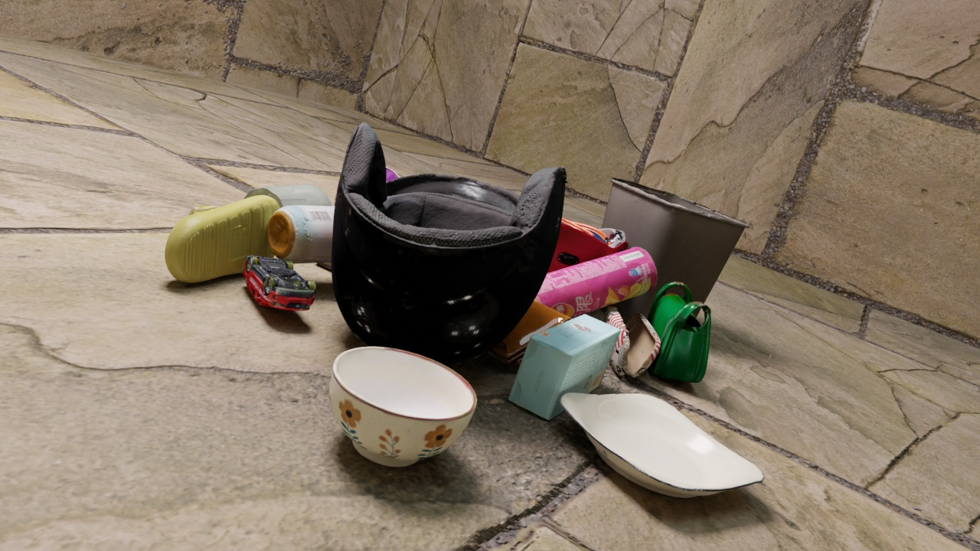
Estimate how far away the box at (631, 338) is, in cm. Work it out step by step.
Edge pixels: (633, 314), (633, 377)
True size ≈ 8.4 cm
Size in the image = 377 − 314 = 63 px
Focal length ≈ 700 px
Distance = focal length × true size / size in the image = 700 × 8.4 / 63 = 93.3 cm
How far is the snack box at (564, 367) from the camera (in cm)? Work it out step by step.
Edge pixels: (586, 314), (539, 416)
True size ≈ 12.3 cm
Size in the image = √((586 − 539)² + (416 − 314)²) = 112 px
Distance = focal length × true size / size in the image = 700 × 12.3 / 112 = 76.9 cm
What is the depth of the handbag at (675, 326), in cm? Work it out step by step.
Edge pixels: (681, 282), (676, 381)
True size ≈ 13.5 cm
Size in the image = √((681 − 676)² + (381 − 282)²) = 99 px
Distance = focal length × true size / size in the image = 700 × 13.5 / 99 = 95.5 cm
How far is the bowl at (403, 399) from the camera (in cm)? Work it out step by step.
Edge pixels: (330, 402), (476, 402)
True size ≈ 11.3 cm
Size in the image = 476 − 330 = 146 px
Distance = focal length × true size / size in the image = 700 × 11.3 / 146 = 54.2 cm
